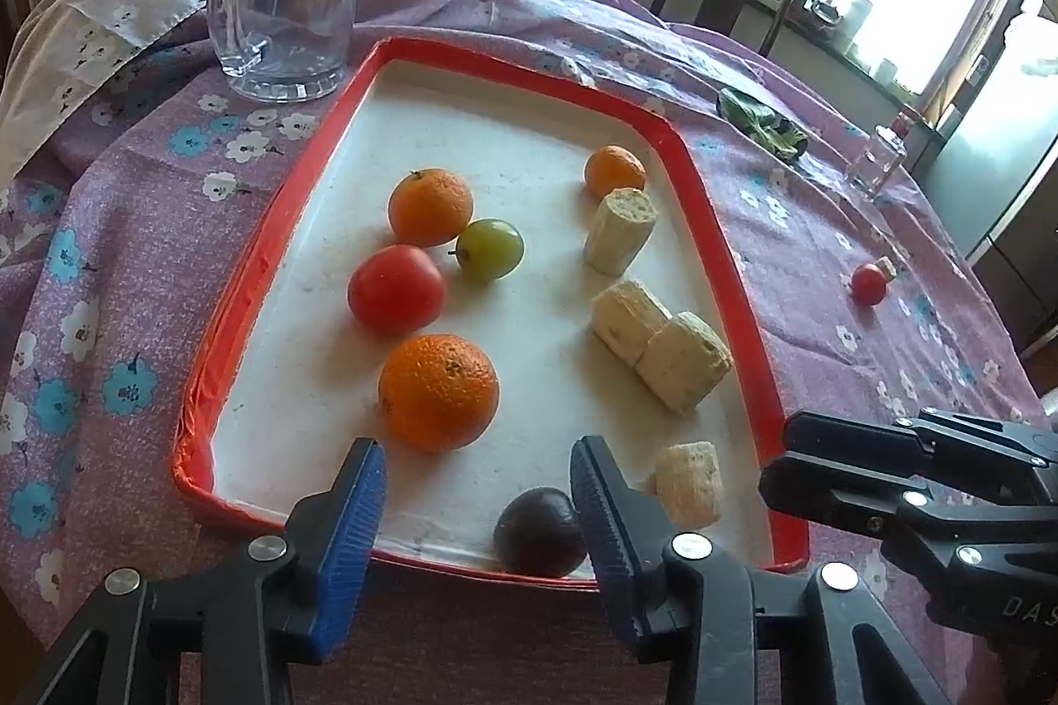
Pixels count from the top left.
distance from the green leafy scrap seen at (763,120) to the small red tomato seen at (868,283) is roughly 9.2 inches
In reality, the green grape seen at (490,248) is 1.1 inches wide.
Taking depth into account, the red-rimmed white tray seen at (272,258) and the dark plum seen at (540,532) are 5.1 inches apart.
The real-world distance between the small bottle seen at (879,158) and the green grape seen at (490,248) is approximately 23.2 inches.
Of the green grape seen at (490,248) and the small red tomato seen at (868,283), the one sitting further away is the small red tomato.
